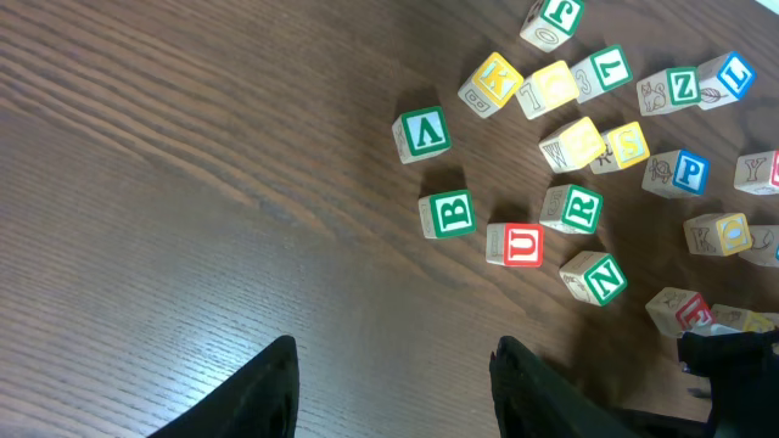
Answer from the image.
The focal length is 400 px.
Prompt: Is the width of the block at pixel x=488, y=90 above 20 mm?
Response: yes

Prompt: How far is the block at pixel x=488, y=90 from where the picture was taken?
Response: The z-distance from the camera to the block at pixel x=488, y=90 is 278 mm.

Prompt: how far away is the block at pixel x=488, y=90 from the wooden cube at pixel x=575, y=145
Response: The Euclidean distance from the wooden cube at pixel x=575, y=145 to the block at pixel x=488, y=90 measures 77 mm.

